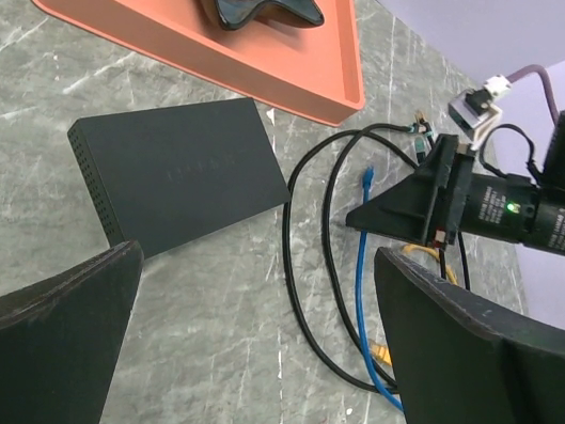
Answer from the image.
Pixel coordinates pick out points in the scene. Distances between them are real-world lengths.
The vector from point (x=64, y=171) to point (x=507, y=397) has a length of 10.9 inches.
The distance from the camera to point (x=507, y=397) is 2.6 inches.
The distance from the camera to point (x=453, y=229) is 14.0 inches.
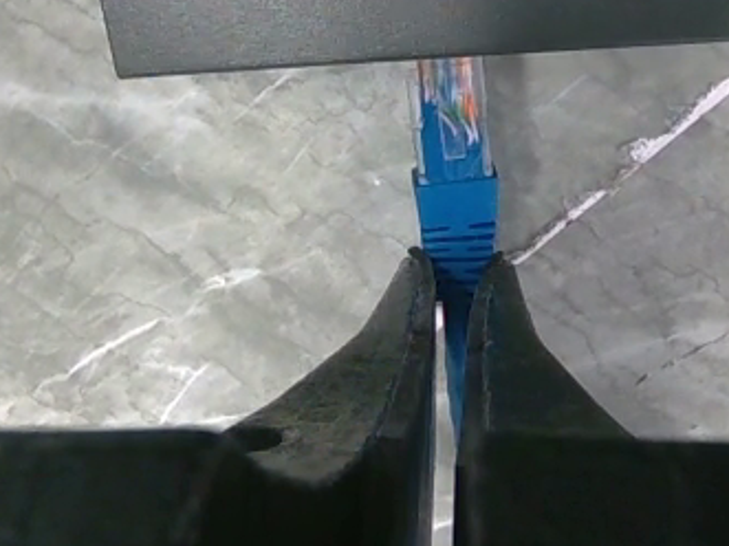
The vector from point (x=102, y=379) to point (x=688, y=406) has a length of 4.5 inches.
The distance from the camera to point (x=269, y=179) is 6.2 inches.
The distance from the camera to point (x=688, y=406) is 6.4 inches.
